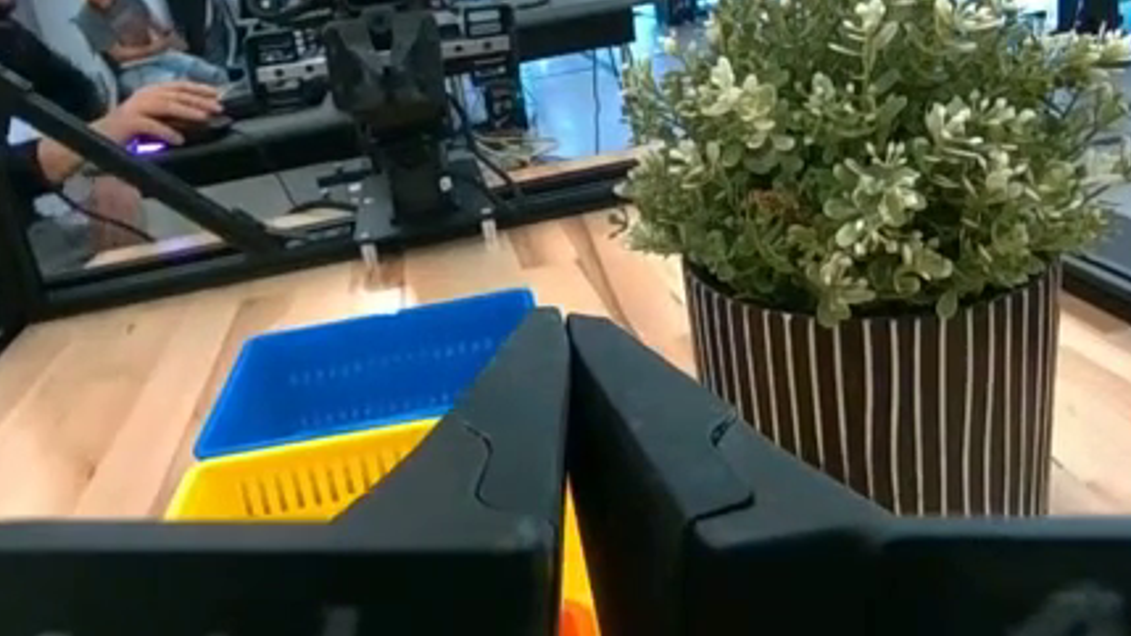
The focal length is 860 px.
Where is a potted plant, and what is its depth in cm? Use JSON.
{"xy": [873, 175], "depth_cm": 25.3}
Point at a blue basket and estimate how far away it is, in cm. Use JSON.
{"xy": [357, 373], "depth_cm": 47.3}
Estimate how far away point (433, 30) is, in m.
0.578
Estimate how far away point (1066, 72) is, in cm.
27.3
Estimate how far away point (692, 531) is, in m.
0.060
